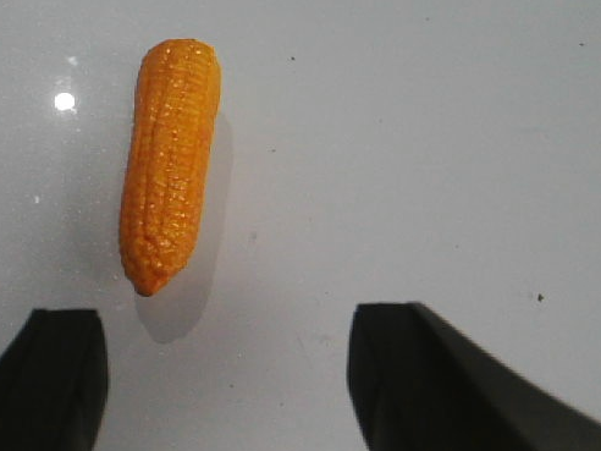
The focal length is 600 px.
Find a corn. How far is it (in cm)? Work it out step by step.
Position in the image: (169, 180)
Opposite edges: (152, 296), (185, 39)
Size in the image = √((185 − 152)² + (296 − 39)²) = 259 px
Physical size ≈ 13.2 cm
Depth = focal length × physical size ÷ size in the image = 600 × 13.2 ÷ 259 = 30.6 cm
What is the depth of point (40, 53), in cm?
35.4
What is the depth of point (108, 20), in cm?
36.7
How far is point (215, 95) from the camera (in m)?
0.311
